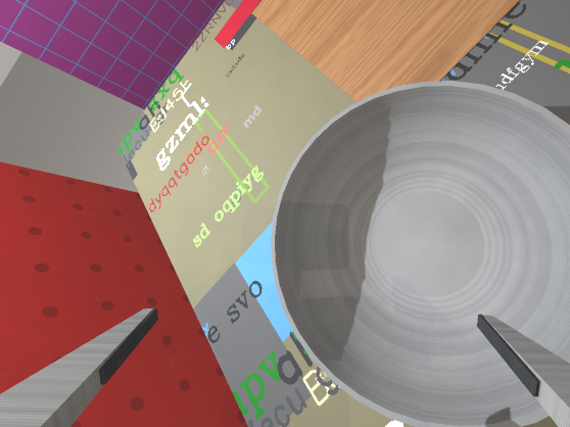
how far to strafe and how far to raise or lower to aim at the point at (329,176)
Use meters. 0.010 m right, 0.029 m up
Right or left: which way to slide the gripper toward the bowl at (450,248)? right
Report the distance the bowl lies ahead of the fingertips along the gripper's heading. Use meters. approximately 0.093 m
